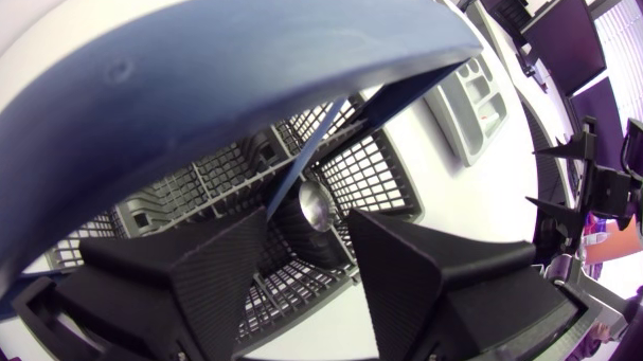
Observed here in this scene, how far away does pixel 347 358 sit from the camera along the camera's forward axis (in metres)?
0.226

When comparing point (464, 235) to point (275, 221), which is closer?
point (275, 221)

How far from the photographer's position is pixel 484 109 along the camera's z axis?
1.379ft

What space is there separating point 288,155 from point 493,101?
549 mm

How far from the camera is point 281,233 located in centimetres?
21.7

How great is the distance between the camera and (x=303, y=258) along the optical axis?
7.67 inches

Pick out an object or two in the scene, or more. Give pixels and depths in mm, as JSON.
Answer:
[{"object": "spoon", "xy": [316, 203], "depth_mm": 131}]

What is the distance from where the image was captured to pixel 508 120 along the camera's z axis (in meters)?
0.483

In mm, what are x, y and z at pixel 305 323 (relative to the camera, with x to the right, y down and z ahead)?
(-14, 150, 220)

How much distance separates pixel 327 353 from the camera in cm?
22.0

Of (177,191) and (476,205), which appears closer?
(177,191)

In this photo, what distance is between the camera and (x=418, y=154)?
1.038ft

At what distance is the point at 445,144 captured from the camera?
13.53 inches

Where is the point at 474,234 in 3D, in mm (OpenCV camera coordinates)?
(253, 95, 335)

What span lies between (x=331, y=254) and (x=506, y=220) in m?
0.452

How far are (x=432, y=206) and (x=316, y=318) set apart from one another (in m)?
0.209

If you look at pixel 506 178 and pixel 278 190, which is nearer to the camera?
pixel 278 190
